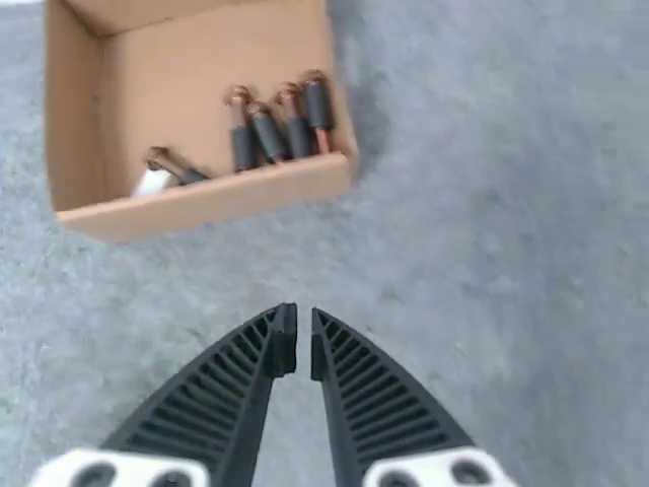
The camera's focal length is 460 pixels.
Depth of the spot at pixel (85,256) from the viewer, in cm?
34.6
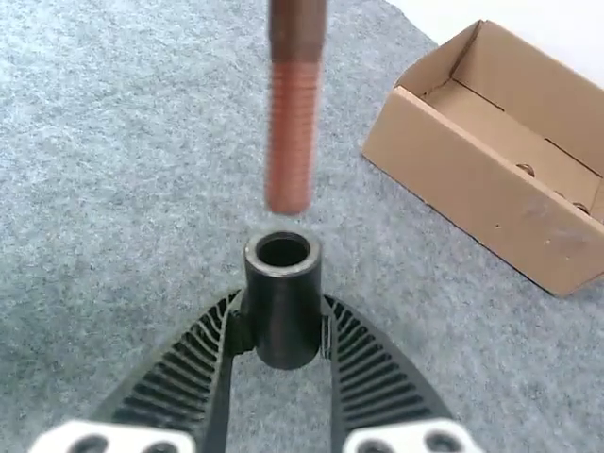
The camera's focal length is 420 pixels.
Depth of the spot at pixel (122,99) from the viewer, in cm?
31.5
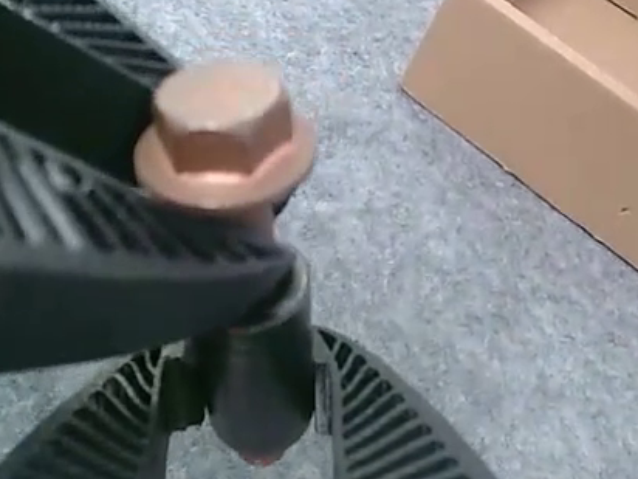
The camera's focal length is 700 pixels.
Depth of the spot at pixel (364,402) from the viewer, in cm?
10.7
